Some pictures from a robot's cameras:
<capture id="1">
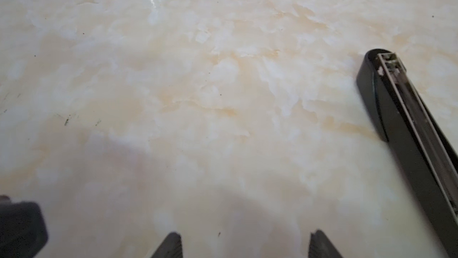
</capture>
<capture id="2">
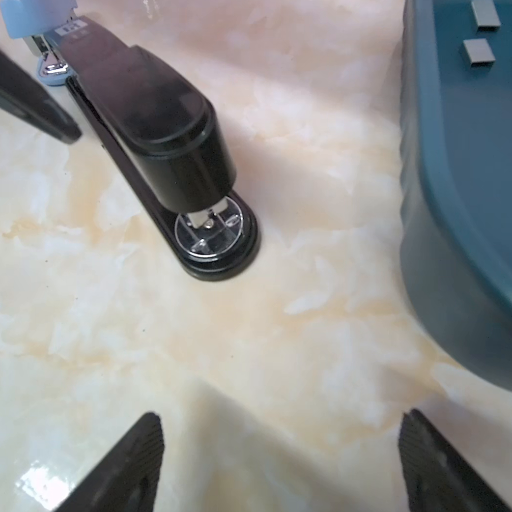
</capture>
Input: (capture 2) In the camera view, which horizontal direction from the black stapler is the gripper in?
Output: right
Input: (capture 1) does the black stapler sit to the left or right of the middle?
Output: right
